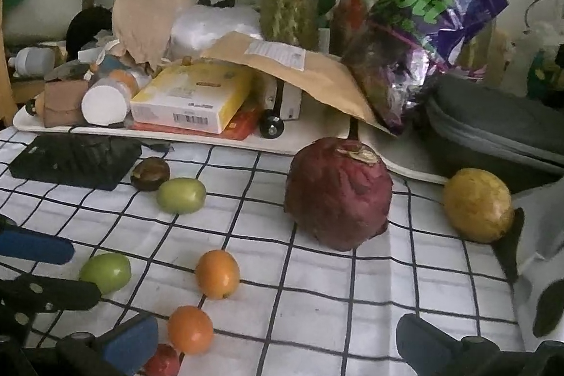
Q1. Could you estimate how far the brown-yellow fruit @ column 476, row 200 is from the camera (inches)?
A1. The depth is 10in.

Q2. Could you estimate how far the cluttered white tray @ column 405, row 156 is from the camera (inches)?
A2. The depth is 13in.

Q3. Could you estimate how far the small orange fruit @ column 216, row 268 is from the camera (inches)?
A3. The depth is 9in.

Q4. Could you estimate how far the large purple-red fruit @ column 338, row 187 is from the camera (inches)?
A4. The depth is 9in.

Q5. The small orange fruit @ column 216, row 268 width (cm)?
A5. It measures about 3cm.

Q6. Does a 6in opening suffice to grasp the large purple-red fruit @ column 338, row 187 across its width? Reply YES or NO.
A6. YES

